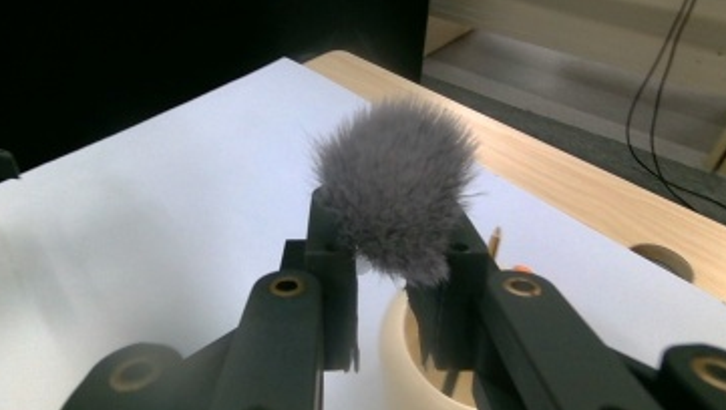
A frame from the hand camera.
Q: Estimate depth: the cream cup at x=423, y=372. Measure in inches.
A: 8.5 in
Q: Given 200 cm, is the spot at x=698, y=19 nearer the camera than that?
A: yes
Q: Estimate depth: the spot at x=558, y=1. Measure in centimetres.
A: 137.5 cm
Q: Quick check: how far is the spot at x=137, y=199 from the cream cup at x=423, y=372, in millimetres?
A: 376 mm
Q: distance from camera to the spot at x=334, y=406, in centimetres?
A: 29.9 cm
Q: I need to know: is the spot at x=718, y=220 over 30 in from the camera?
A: yes
